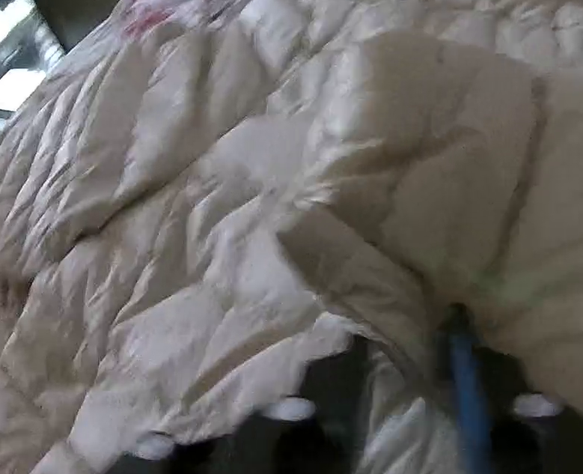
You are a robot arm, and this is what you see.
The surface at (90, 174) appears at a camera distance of 0.228 metres.
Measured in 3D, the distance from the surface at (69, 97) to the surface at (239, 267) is 0.250 metres.
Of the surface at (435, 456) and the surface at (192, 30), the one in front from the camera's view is the surface at (435, 456).
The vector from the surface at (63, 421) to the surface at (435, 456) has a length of 0.151 metres.
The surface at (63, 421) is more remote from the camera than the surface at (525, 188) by 0.038 metres.
